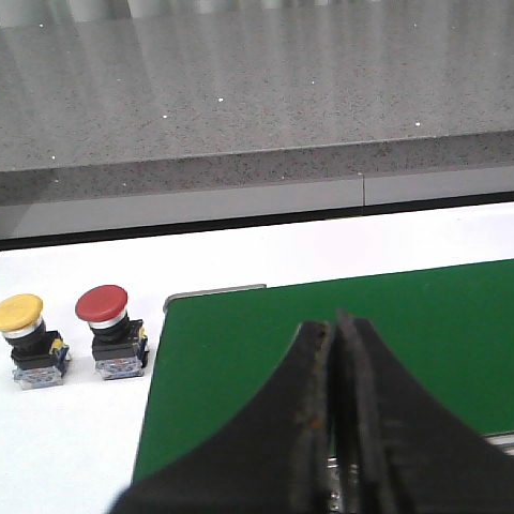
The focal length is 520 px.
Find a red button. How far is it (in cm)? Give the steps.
Position in the image: (103, 302)
Edge pixels: (76, 303), (125, 303)
Span in the image = 125 - 76 = 49 px
True span ~ 3.7 cm
Distance = focal length * true span / span in the image = 520 * 3.7 / 49 = 39.3 cm
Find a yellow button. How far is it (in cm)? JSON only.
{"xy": [15, 313], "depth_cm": 40.0}
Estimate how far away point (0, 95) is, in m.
0.728
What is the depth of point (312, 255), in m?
0.558
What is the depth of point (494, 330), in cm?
36.6
